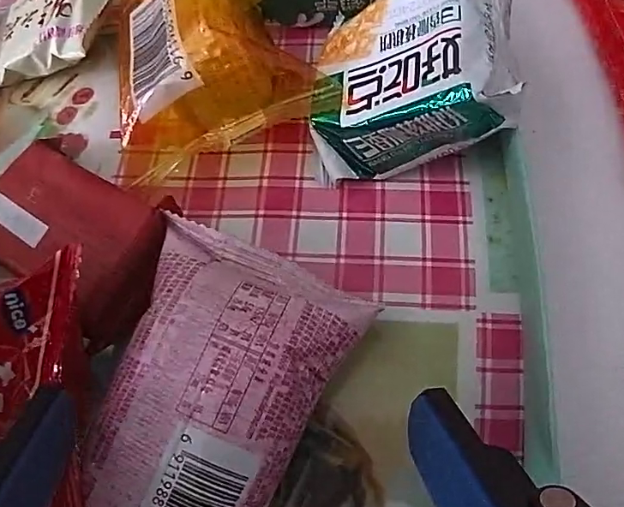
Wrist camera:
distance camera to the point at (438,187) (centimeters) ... 16.8
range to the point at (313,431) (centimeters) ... 14.1
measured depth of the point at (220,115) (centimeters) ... 15.6
